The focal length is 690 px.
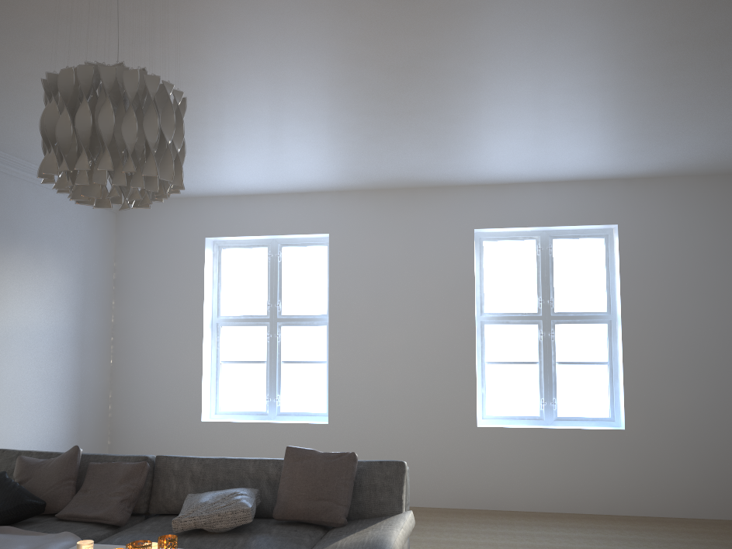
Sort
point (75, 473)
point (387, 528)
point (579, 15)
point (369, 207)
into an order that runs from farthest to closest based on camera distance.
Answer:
point (369, 207), point (75, 473), point (387, 528), point (579, 15)

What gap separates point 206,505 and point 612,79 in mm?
3069

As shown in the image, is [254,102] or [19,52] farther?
[254,102]

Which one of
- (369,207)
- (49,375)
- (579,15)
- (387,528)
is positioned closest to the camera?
(579,15)

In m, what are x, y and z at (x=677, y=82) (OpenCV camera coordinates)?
(1.68, -1.04, 3.74)

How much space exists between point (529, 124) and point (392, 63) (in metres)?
1.33

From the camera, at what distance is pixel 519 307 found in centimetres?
616

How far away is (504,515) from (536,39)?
12.7 ft

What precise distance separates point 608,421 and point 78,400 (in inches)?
182

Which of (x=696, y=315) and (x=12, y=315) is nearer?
(x=12, y=315)

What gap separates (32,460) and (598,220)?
4614 mm

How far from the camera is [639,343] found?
570 cm

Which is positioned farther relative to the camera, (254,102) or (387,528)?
(254,102)

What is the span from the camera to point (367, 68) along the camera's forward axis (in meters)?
3.55

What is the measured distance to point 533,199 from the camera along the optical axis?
5986mm

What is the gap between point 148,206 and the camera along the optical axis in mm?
1819

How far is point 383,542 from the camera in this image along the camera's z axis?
3060 mm

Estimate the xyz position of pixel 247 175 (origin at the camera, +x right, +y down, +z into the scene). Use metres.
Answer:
(-0.99, -0.82, 5.74)

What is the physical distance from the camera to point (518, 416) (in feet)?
19.8

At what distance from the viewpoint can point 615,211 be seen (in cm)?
585

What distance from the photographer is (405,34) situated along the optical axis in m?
3.17

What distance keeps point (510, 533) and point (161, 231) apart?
13.5ft

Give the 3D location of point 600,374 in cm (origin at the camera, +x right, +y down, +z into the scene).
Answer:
(204, 87, 597)
